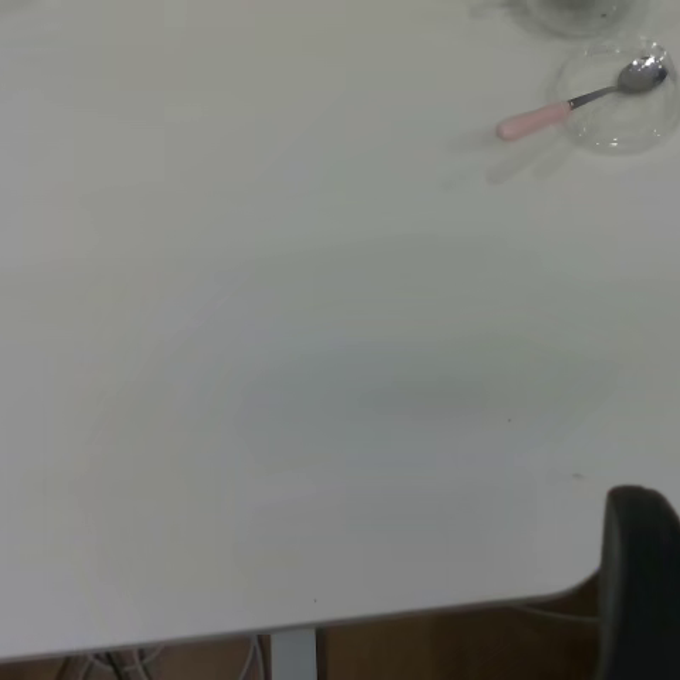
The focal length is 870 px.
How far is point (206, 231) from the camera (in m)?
0.551
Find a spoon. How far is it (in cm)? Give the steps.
Location: (645, 71)
Endpoints: (503, 139), (663, 65)
Apparent size = sqrt((663 - 503)**2 + (139 - 65)**2) = 176 px
Physical size ~ 12.1 cm
Depth = focal length * physical size / apparent size = 870 * 12.1 / 176 = 59.8 cm
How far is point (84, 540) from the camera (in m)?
0.476
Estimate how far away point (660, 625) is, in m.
0.089
